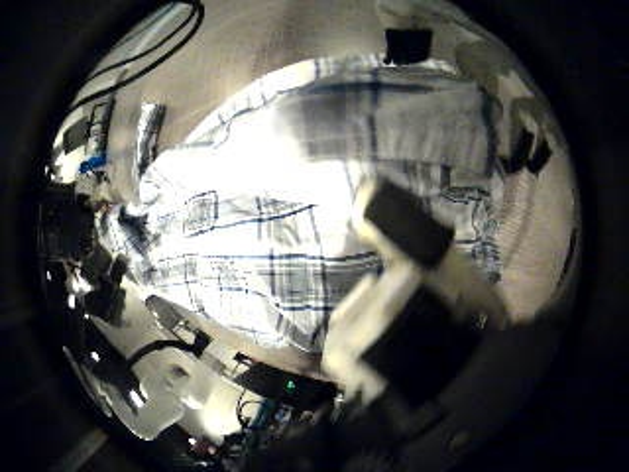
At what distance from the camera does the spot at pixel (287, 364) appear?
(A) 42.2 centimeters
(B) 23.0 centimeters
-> B
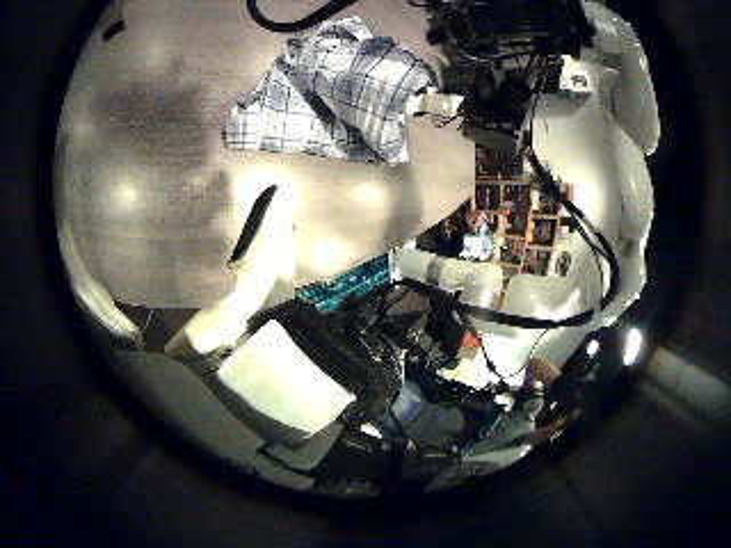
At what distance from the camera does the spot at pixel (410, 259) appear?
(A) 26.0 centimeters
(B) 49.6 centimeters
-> B
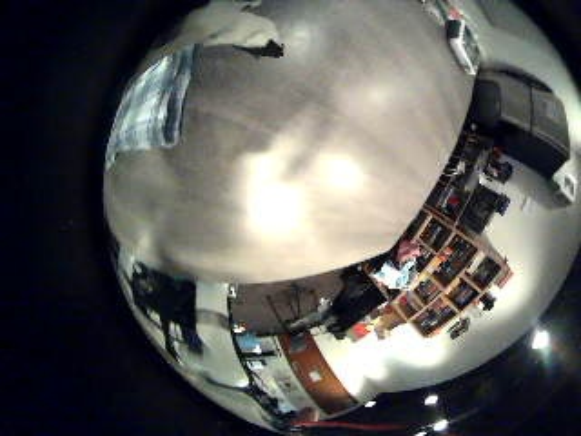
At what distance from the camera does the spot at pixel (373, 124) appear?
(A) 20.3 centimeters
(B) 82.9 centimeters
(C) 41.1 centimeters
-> A
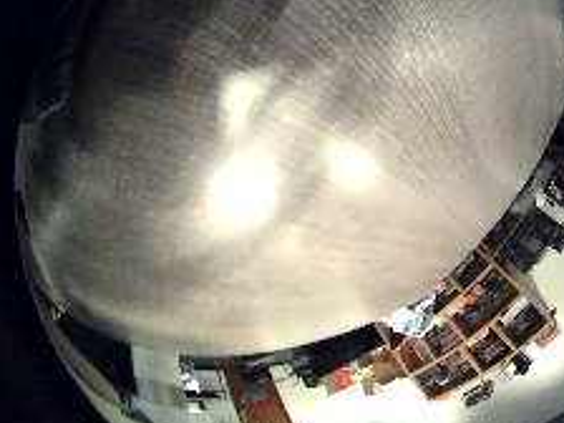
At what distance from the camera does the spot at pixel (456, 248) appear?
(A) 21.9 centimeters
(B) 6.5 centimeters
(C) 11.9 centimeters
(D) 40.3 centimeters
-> A
